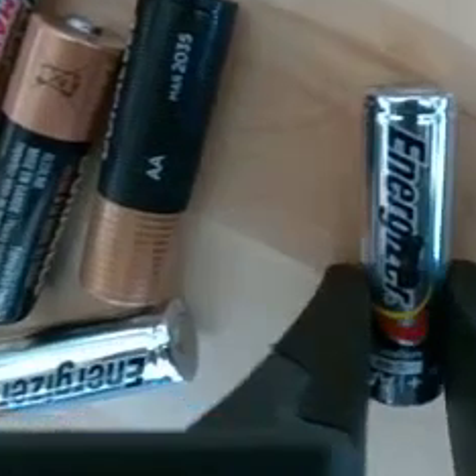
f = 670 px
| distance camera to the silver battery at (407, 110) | 92 millimetres |
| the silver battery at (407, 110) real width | 12 millimetres |
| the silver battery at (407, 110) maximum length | 38 millimetres |
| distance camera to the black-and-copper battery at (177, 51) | 89 millimetres |
